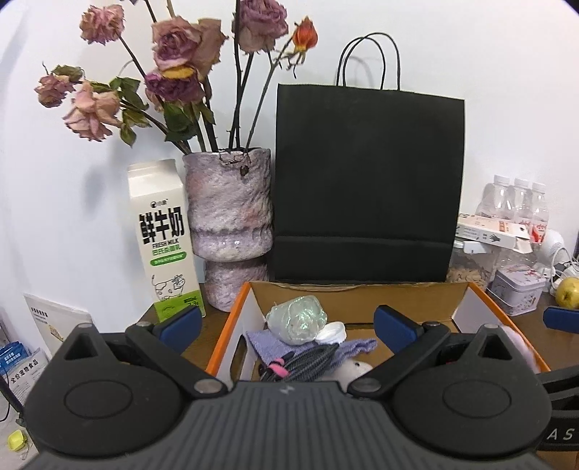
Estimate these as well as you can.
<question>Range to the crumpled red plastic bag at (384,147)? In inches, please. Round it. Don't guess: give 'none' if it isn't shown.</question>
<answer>none</answer>
<question>Point to a lilac cloth. Don't guess: give 'none' if it isn't shown.</question>
<answer>(275,345)</answer>
<question>Find a milk carton. Give the pixel, then the depth in inches. Don't guess: give 'none' if it isn't shown.</question>
<answer>(163,239), 13 in</answer>
<question>Give the depth of the black paper bag at (366,188) relative to the camera. In inches, please. Round it. Don't guess: give 'none' if it isn't shown.</question>
<answer>I'd estimate 13 in.</answer>
